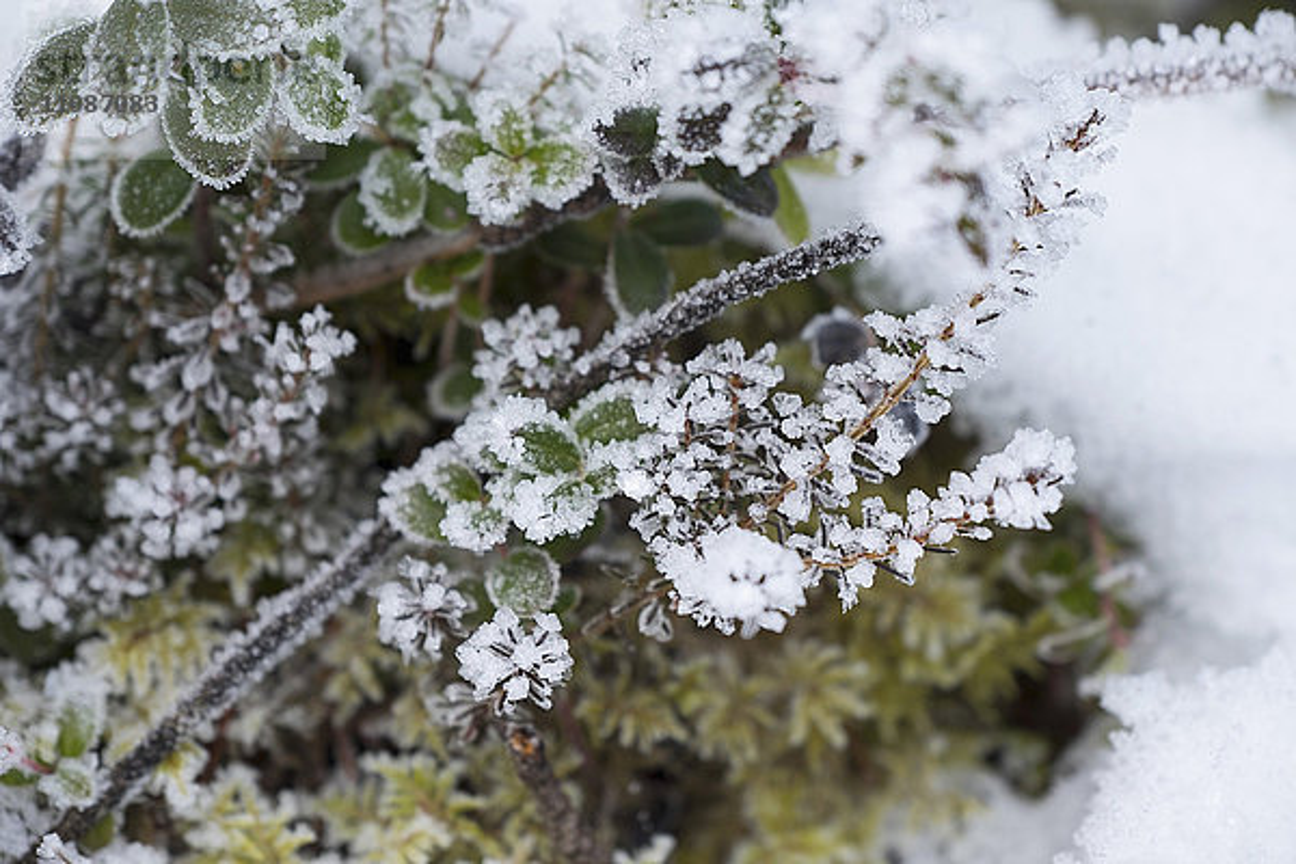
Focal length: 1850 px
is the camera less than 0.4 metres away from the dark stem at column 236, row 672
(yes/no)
Yes.
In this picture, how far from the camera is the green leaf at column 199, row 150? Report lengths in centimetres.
About 26.1 centimetres.
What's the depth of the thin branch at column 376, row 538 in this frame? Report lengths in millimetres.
About 287 millimetres.
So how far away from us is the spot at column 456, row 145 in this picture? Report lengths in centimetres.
About 27.9 centimetres.
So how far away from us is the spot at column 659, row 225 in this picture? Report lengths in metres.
About 0.312 metres.
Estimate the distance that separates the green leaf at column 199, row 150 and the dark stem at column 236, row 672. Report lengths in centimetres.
About 8.2 centimetres.
